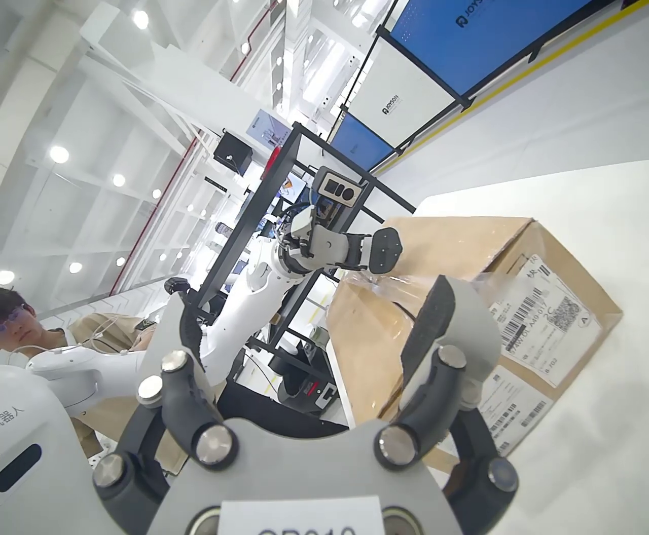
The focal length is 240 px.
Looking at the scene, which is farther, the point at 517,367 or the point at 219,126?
the point at 219,126

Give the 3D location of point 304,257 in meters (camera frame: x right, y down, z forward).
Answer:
(-0.018, -0.008, 0.323)

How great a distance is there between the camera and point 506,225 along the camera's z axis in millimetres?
201

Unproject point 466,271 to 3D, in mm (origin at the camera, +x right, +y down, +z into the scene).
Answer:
(125, 6, 204)

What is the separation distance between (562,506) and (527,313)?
6.60 inches

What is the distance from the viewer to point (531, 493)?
20.4cm

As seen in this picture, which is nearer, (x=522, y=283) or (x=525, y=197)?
(x=522, y=283)

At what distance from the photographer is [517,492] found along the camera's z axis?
0.701ft

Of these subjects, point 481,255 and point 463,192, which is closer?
point 481,255

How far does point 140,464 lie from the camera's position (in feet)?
0.21

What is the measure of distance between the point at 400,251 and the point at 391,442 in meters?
0.25

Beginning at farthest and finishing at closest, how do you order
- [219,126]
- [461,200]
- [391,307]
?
[219,126] > [461,200] > [391,307]

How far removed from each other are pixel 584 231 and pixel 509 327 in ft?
0.70

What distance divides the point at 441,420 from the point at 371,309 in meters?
0.27

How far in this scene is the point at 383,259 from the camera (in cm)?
29.6

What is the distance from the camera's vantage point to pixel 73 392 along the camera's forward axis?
0.41 metres

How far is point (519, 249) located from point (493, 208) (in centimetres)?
33.6

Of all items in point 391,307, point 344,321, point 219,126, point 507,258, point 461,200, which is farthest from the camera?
point 219,126

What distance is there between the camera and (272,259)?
1.303 ft

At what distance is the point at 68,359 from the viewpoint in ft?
1.40

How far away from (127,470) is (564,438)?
0.33 meters

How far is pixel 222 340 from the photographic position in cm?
49.3

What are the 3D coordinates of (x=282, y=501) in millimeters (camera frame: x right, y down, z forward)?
(-8, 50, 50)
